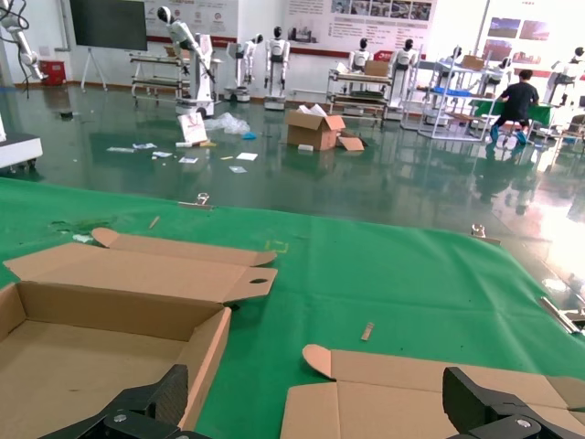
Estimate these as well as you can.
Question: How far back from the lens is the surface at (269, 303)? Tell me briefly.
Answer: 1.6 feet or so.

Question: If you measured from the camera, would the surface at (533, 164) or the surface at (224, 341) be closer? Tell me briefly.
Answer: The surface at (224, 341), by the look of it.

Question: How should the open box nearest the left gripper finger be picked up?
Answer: Grip a side wall gently, without crushing it.

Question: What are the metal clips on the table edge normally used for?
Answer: They hold sheets of material in place.

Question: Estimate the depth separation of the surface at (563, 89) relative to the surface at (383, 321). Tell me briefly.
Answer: Something like 13.1 feet.

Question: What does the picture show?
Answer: Open cardboard boxes sit on a green-covered table, with several robots, a seated person and scattered litter in the large room behind.

